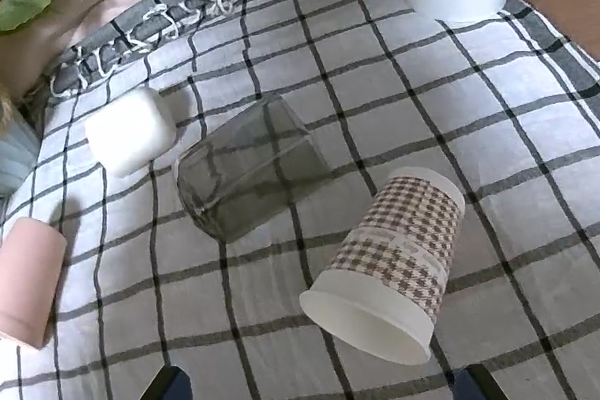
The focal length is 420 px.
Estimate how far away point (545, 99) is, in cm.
26.9
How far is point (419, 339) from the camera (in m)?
0.182
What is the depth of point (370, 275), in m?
0.187
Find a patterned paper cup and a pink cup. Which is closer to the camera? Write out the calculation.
Patterned paper cup: pixel (378, 297), depth ≈ 18.1 cm
Pink cup: pixel (14, 303), depth ≈ 27.3 cm
Comparison: 18.1 < 27.3
Closer: patterned paper cup
